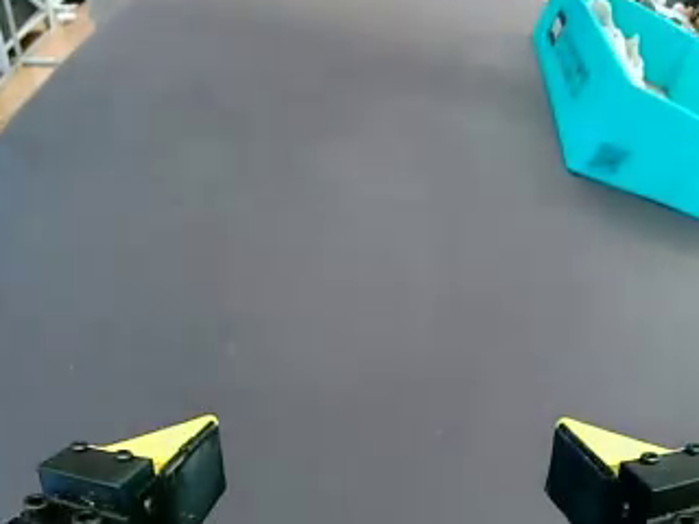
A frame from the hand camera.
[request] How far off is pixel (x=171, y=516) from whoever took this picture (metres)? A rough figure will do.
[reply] 0.08
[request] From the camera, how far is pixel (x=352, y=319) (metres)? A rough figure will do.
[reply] 0.35
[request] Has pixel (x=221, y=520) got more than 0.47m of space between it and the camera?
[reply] No.
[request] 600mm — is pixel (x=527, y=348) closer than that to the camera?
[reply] Yes.
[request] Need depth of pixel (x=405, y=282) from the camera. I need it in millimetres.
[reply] 372
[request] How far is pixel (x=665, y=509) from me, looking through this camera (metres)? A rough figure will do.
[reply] 0.06
